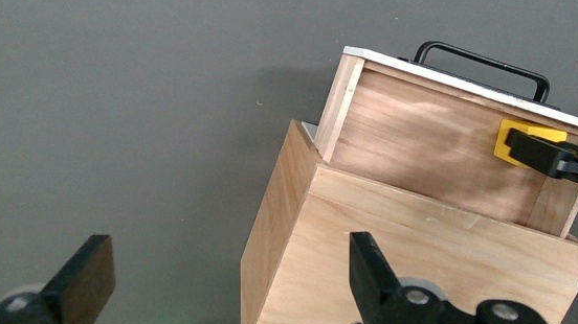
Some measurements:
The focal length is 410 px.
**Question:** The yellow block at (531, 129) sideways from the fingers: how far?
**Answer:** 32.1 centimetres to the right.

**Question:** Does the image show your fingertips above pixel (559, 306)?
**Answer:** Yes.

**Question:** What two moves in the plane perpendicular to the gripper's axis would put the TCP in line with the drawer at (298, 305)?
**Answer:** 5.5 centimetres to the right / 18.4 centimetres down.

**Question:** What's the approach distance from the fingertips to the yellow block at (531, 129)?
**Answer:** Approximately 29.7 centimetres.

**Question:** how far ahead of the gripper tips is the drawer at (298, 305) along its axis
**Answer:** Approximately 27.0 centimetres.

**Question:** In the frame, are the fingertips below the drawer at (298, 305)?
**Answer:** No.

